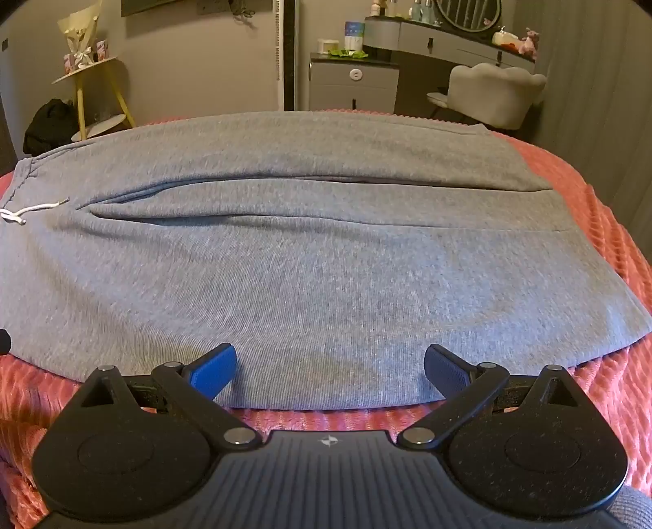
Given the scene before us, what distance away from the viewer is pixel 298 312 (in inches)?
6.85

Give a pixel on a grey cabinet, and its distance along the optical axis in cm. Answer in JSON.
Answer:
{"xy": [352, 87], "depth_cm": 130.1}

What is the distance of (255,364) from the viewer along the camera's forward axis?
14.8cm

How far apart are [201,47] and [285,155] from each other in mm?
1829

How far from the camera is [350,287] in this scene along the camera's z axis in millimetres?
187

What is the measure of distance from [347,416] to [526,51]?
2075mm

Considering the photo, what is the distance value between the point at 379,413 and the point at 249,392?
66 mm

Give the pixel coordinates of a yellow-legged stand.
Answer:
(81, 108)

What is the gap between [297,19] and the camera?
1187 millimetres

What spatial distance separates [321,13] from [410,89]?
27.25 inches

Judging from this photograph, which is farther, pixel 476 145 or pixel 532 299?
pixel 476 145

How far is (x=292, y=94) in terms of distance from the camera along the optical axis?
143.4cm

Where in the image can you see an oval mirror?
(469, 14)

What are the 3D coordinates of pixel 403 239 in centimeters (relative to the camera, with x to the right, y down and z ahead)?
(5.4, -2.9, 22.1)

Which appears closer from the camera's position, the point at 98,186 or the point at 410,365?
the point at 410,365

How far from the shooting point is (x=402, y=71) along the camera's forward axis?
126.7cm

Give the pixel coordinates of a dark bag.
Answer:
[49, 122]

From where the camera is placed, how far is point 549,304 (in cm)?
19.4

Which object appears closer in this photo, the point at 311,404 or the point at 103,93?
the point at 311,404

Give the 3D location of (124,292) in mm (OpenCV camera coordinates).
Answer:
(-136, 9, 174)

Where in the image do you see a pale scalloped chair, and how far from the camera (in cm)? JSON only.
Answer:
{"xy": [495, 91], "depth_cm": 105.8}

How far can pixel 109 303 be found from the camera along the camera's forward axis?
0.152 m
